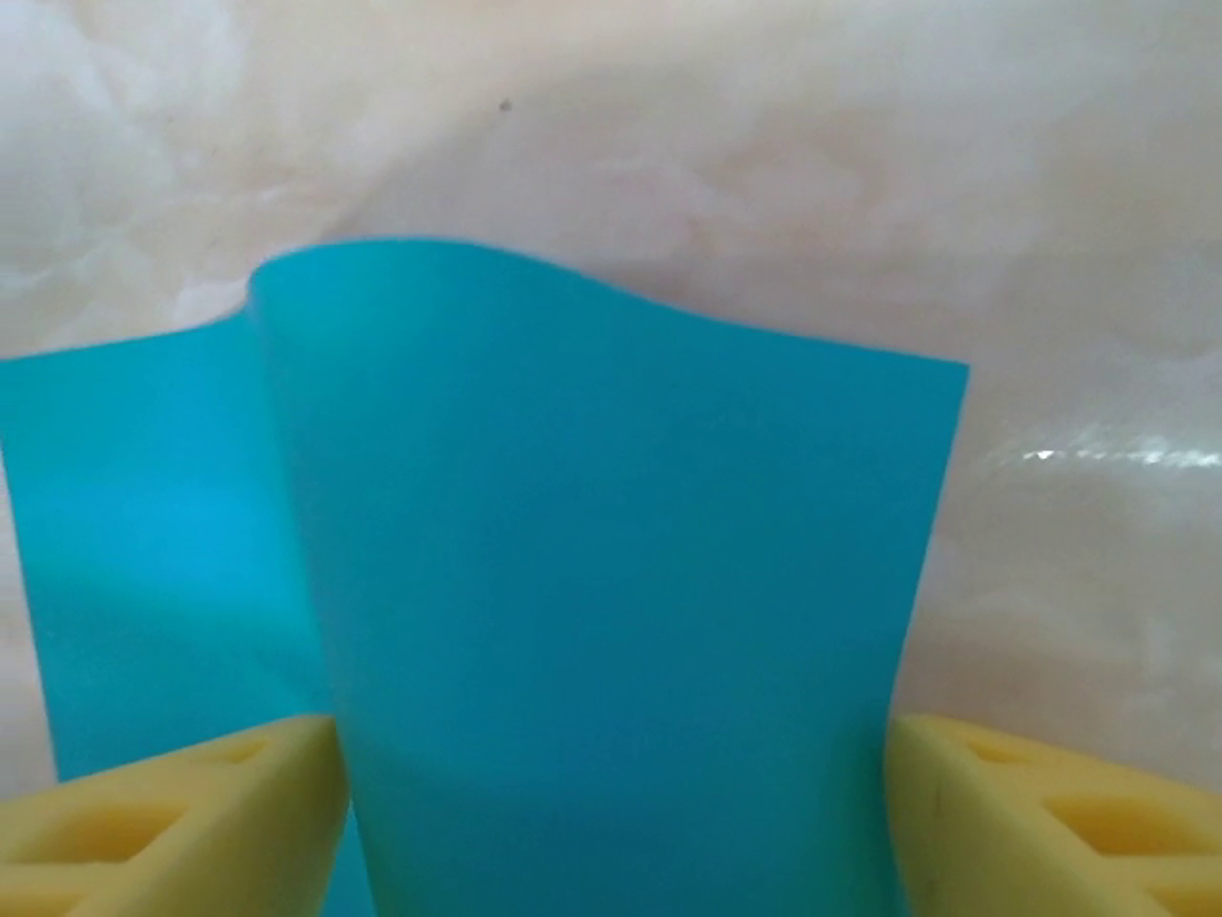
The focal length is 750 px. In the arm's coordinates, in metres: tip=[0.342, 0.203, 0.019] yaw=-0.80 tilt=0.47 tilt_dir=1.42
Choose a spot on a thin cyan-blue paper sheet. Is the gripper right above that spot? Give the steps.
Thin cyan-blue paper sheet: pixel (596, 535)
Going straight down, the gripper lands at: (616, 750)
Gap right in the image ~ -0.001 m
Gap up in the image ~ 0.028 m
Image right, in the arm's axes = (cos(yaw), sin(yaw)) = (cos(-0.80), sin(-0.80)) = (0.697, -0.717)
Image up, in the arm's axes = (-sin(yaw), cos(yaw)) = (0.717, 0.697)
Move = gap right * image right + gap up * image up = -0.001 * (0.697, -0.717) + 0.028 * (0.717, 0.697) = (0.019, 0.020) m
Goal = tip + move = (0.342, 0.203) + (0.019, 0.020) = (0.361, 0.223) m
Length of the move = sqrt(0.019**2 + 0.020**2) = 0.028 m
Lined up (within 0.02 m)? 0.028 >= 0.02, so no
